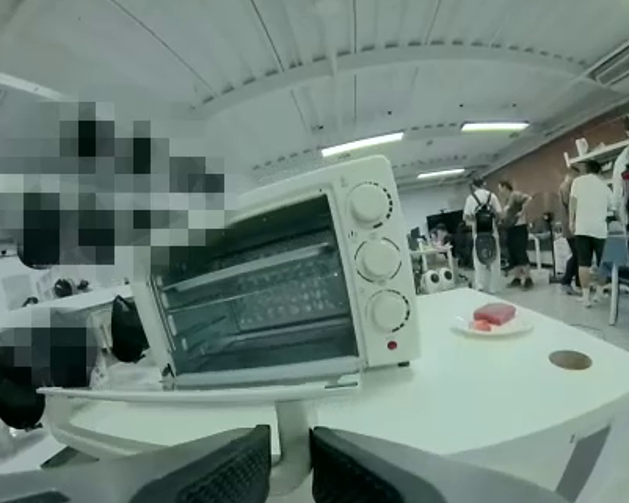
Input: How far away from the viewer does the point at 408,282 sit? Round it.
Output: 11 inches or so.
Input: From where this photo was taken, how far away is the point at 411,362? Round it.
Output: The point at 411,362 sits about 12 inches away.
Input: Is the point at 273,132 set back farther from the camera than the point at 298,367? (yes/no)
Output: Yes
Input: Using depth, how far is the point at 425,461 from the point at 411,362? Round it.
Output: Approximately 11 inches.
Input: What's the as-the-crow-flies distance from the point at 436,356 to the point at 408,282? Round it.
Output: It's about 5 inches.
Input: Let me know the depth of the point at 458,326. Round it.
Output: Looks like 15 inches.
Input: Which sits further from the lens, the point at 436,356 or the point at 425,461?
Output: The point at 436,356 is further away.
